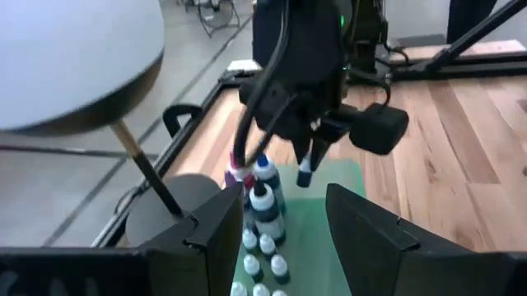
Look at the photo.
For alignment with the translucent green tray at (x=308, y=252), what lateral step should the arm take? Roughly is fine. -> right 5 cm
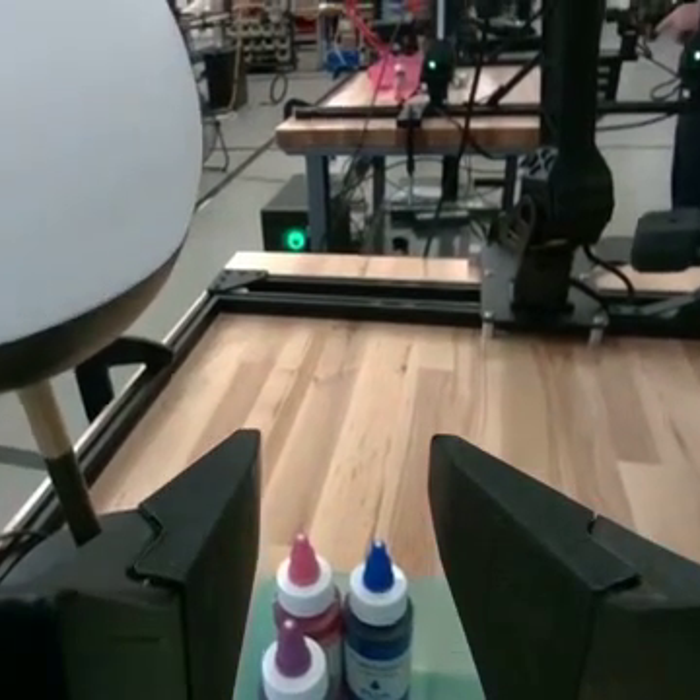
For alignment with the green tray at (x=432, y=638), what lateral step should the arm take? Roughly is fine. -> right 7 cm
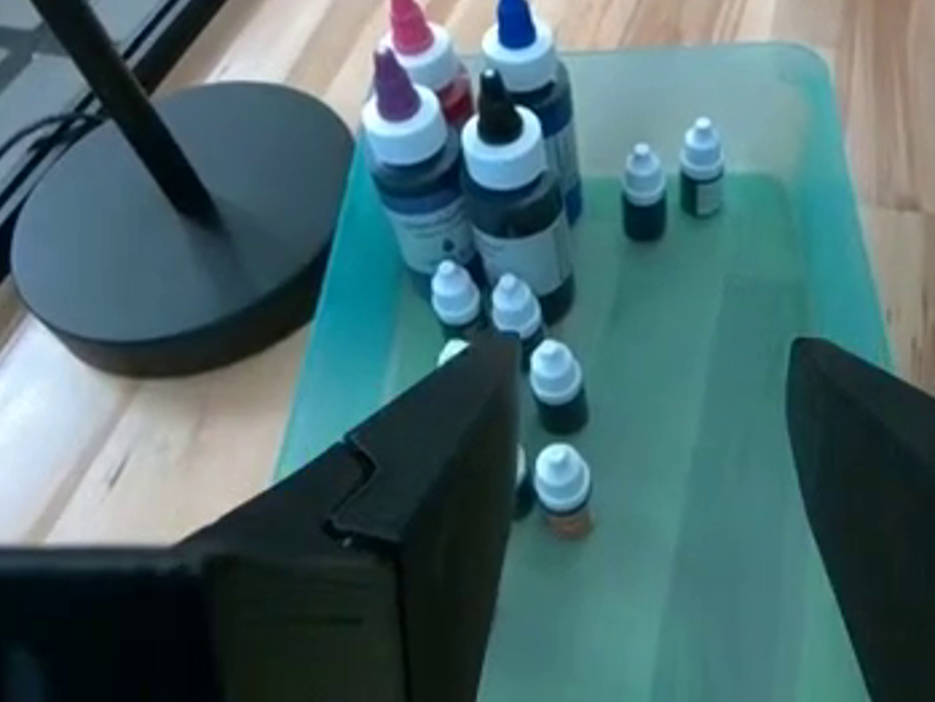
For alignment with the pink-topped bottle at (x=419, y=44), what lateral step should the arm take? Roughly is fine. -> left 7 cm
